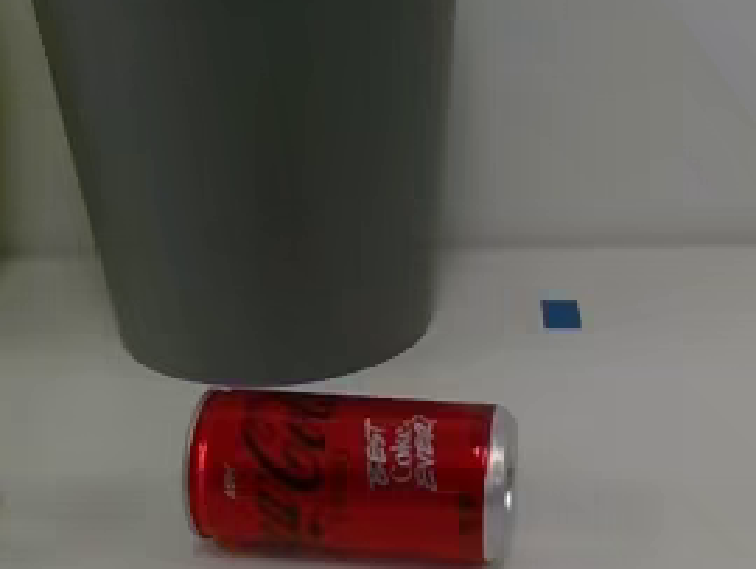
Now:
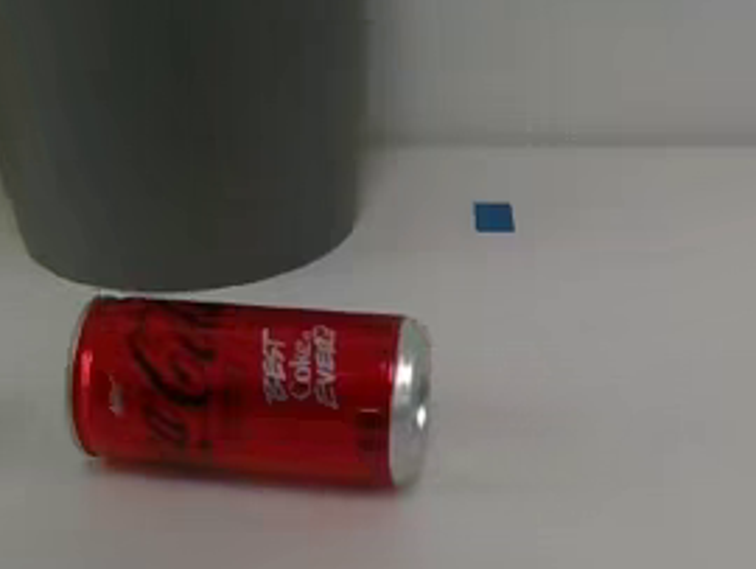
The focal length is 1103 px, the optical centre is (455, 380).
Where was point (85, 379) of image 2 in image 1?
[201, 466]
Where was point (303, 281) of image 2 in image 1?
[388, 375]
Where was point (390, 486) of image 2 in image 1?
[481, 563]
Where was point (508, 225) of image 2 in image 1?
[574, 321]
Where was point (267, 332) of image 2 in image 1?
[369, 420]
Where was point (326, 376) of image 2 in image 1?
[425, 461]
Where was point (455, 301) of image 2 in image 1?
[529, 393]
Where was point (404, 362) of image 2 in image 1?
[496, 448]
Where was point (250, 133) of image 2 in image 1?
[340, 239]
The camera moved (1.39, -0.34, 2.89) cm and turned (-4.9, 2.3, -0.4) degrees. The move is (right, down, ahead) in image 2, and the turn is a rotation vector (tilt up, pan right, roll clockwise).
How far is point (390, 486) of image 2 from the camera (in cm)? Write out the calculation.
In image 1: (481, 563)
Lens distortion: small
With the camera's turn undone = (481, 563) rotated by (4.9, -2.3, 0.4) degrees = (436, 467)
Shift in x = 436 - 390 = 46 px
Pixels from centre = 436 - 455 = -19 px
Depth = (focal length * move right - pixels from centre * move ahead) / shift = (1103 * 1.39 - (-19) * 2.89) / 46 = (1533.17 - (-54.91)) / 46 = 1588.08 / 46 = 34.5 cm
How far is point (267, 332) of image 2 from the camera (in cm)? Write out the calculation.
In image 1: (369, 420)
Lens distortion: small
With the camera's turn undone = (369, 420) rotated by (4.9, -2.3, 0.4) degrees = (324, 325)
Shift in x = 324 - 267 = 57 px
Pixels from centre = 324 - 455 = -131 px
Depth = (focal length * move right - pixels from centre * move ahead) / shift = (1103 * 1.39 - (-131) * 2.89) / 57 = (1533.17 - (-378.59)) / 57 = 1911.76 / 57 = 33.5 cm
